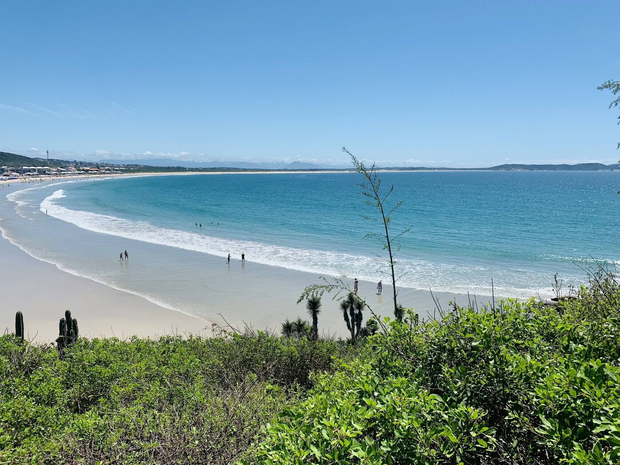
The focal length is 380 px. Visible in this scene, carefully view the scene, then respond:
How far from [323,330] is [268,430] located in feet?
50.5

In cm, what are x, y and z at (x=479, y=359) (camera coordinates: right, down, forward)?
(169, 127, 375)

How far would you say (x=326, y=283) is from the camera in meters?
23.3

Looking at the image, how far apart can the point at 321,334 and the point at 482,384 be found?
14.8 meters

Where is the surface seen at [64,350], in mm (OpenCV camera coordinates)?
(-6380, 3060, 9789)

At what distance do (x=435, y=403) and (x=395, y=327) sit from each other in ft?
4.57

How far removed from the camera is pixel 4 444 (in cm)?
495

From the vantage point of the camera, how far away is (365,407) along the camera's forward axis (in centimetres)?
347

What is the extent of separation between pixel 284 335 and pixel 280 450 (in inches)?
490

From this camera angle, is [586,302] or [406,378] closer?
[406,378]

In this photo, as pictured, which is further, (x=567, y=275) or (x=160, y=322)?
(x=567, y=275)

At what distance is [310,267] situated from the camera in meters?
29.2

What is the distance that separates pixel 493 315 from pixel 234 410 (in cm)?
364

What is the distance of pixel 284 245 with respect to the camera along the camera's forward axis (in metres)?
38.1

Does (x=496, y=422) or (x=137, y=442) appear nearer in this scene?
(x=496, y=422)

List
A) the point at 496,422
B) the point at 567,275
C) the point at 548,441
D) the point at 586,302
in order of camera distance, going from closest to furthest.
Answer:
the point at 548,441, the point at 496,422, the point at 586,302, the point at 567,275

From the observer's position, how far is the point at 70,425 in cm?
541

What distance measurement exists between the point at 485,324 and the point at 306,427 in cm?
215

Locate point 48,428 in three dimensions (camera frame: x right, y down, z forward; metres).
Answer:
(-3.93, 2.95, 5.66)

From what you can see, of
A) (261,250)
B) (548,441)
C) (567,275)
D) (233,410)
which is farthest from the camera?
(261,250)

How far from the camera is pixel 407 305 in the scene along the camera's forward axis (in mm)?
20906

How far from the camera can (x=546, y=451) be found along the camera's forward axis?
291 cm

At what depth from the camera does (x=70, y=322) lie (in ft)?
43.3
